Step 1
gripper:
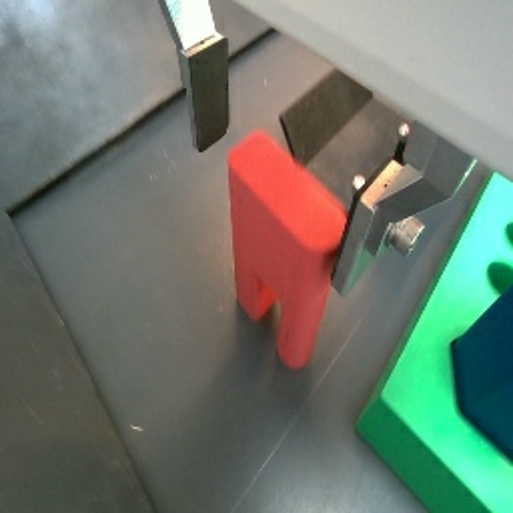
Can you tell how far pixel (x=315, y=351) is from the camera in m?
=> roughly 0.214 meters
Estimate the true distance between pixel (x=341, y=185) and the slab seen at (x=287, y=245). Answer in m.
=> roughly 0.153 meters
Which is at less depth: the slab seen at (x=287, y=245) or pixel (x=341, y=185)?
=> the slab seen at (x=287, y=245)
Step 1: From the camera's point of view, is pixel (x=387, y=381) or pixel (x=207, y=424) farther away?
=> pixel (x=207, y=424)
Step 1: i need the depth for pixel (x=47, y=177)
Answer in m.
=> roughly 0.272 meters
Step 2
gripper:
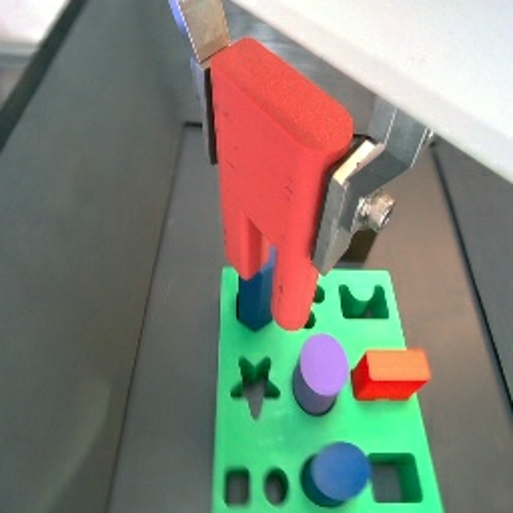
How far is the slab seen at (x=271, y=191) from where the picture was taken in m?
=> roughly 0.141 meters
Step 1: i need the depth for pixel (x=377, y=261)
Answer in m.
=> roughly 0.246 meters
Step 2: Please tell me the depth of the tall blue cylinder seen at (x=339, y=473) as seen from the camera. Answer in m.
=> roughly 0.277 meters
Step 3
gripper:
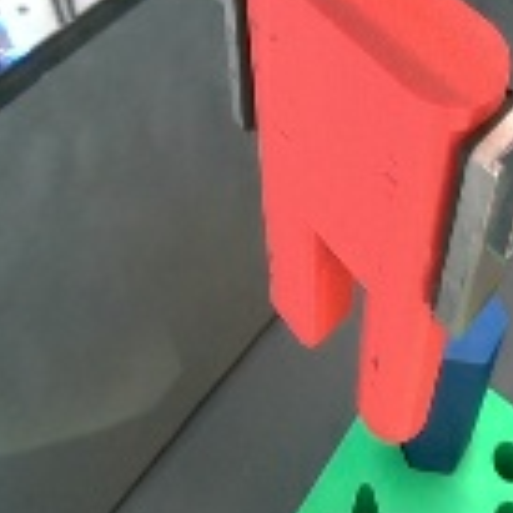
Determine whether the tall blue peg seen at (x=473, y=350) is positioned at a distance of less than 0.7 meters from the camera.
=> yes
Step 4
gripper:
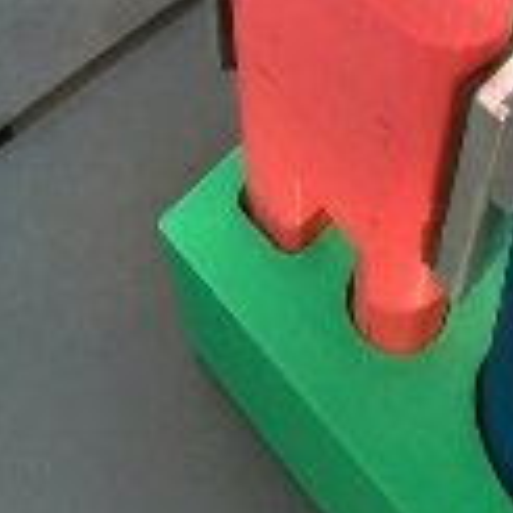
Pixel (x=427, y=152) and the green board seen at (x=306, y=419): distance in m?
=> roughly 0.064 meters
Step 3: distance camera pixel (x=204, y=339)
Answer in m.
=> roughly 0.460 meters
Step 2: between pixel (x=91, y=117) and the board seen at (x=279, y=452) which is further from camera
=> pixel (x=91, y=117)
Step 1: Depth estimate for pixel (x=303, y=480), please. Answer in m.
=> roughly 0.181 meters
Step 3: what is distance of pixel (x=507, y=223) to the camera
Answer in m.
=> roughly 0.109 meters
